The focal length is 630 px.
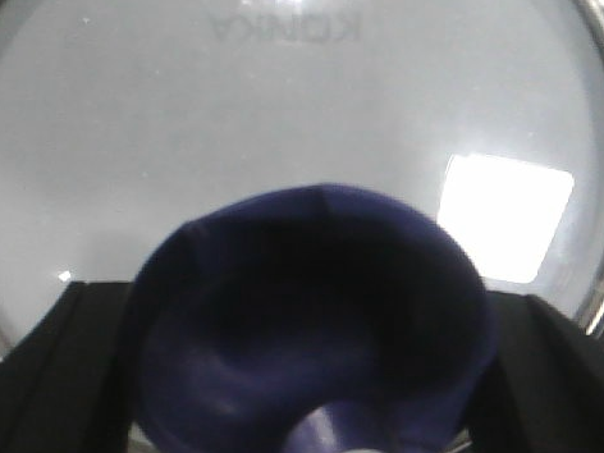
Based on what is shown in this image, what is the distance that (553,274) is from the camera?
16.7 cm

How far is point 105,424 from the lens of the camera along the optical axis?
8.5 centimetres

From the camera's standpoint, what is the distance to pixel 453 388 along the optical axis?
98 mm

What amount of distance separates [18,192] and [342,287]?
0.305 ft

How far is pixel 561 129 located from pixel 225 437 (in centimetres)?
10.5

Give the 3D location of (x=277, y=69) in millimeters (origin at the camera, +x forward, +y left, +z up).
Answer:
(143, 6, 36)

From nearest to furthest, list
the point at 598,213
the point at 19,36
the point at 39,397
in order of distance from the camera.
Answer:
the point at 39,397
the point at 19,36
the point at 598,213

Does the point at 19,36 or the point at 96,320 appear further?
the point at 19,36

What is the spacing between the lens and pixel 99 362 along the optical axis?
0.09 meters

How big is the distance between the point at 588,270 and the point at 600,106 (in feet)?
0.14

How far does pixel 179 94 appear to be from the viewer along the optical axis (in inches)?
5.72

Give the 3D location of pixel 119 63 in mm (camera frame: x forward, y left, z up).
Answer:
(142, 42, 37)

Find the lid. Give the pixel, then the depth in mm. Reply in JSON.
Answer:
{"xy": [278, 111], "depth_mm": 148}

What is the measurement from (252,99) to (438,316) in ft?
0.24

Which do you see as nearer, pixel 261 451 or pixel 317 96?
pixel 261 451

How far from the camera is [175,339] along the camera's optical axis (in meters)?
0.10

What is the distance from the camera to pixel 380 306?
0.10m

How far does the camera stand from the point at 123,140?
15.0cm
